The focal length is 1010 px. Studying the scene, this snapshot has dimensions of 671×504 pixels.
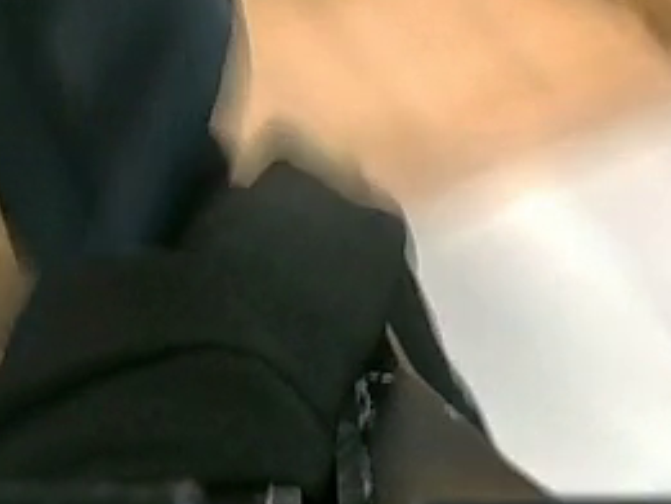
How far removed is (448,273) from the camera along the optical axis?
2.213 feet

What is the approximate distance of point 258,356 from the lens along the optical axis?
11.3cm

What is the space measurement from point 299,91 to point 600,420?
331 mm

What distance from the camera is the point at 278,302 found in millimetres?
129

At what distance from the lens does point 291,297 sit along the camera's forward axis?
0.430 ft

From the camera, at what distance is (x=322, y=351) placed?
4.61 inches

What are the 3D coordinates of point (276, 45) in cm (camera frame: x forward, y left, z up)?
(77.1, 4.7, 16.2)

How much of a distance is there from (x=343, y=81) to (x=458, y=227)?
160mm

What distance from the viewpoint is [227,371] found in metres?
0.110

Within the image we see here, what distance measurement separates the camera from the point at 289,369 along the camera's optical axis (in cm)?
11.1

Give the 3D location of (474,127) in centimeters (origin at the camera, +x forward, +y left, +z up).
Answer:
(74.5, -10.2, 9.4)

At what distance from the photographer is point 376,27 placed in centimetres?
80.0
